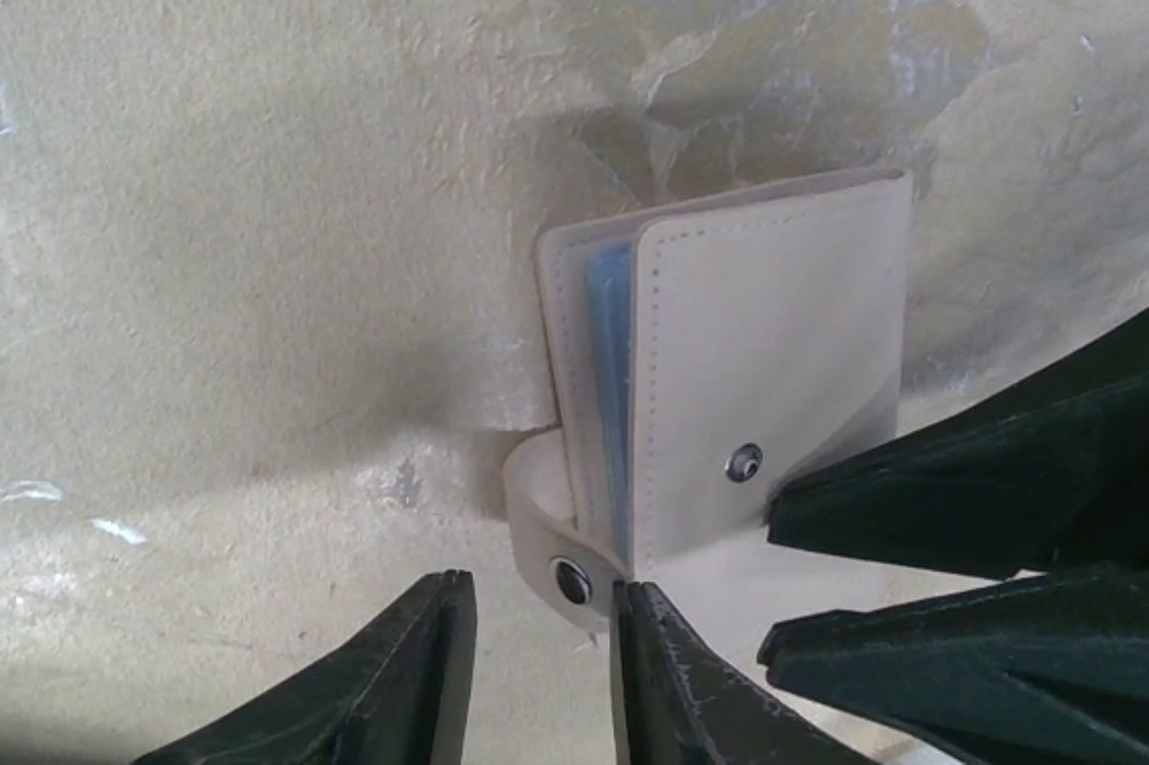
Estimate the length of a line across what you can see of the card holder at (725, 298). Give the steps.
Actual span ≈ 7.5 cm
Edges: (557, 399), (892, 423)
Apparent span = √((892 - 557)² + (423 - 399)²) = 336 px
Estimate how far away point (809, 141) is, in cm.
18.3
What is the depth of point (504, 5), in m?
0.150
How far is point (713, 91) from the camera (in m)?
0.171
